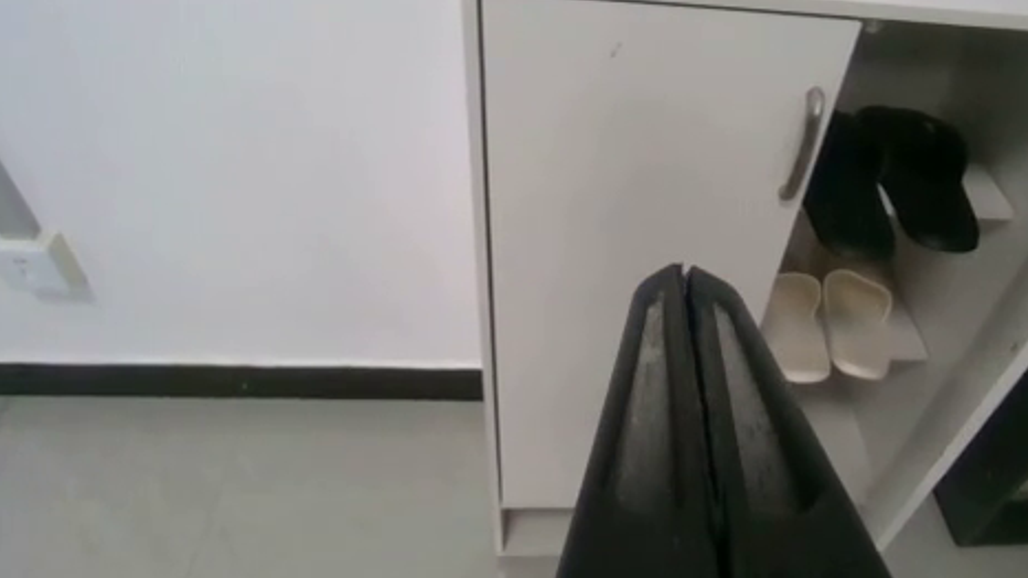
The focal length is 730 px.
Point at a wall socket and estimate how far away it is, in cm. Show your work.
Location: (38, 265)
Endpoints: (1, 272), (75, 260)
Size in the image = sqrt((75 - 1)^2 + (272 - 260)^2) = 75 px
Real size: about 10.2 cm
Depth = focal length * real size / size in the image = 730 * 10.2 / 75 = 99.3 cm
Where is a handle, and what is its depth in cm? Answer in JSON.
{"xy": [817, 93], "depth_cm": 55.5}
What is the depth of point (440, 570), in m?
1.084
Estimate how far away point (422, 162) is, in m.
0.946
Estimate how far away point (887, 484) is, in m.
1.048
